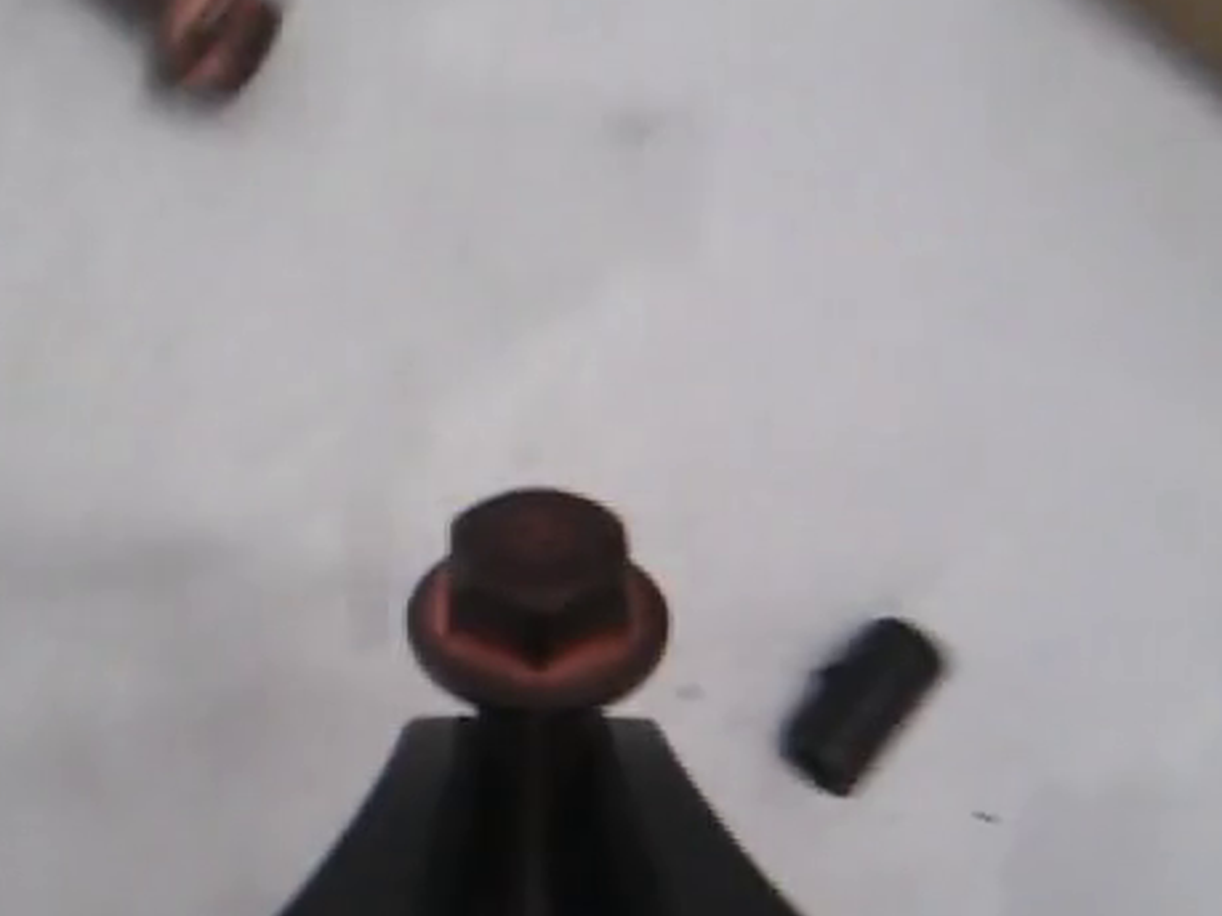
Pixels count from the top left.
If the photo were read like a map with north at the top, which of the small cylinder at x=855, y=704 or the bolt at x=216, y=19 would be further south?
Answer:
The small cylinder.
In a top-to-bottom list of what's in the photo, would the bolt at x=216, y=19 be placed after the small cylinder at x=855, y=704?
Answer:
No.
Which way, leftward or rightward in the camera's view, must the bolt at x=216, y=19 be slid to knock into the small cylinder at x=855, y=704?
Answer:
Rightward.
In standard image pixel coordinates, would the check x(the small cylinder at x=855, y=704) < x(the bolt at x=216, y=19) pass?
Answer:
No.
